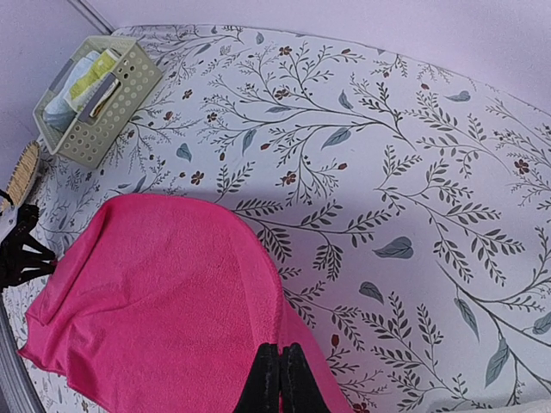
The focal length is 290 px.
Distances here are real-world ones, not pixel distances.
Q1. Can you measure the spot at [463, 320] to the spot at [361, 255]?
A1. approx. 10.0 centimeters

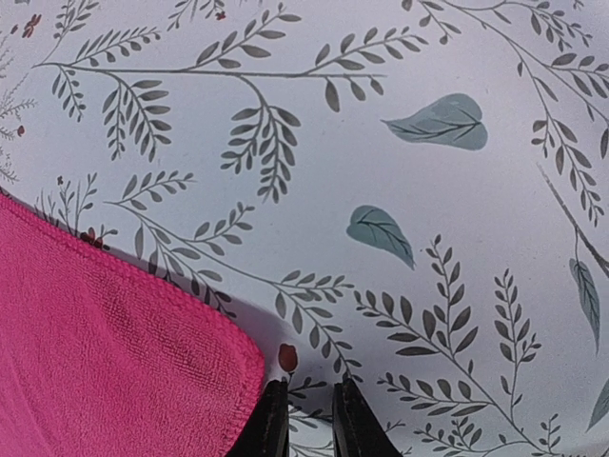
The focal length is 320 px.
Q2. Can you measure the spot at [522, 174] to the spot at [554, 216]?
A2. approx. 1.8 centimeters

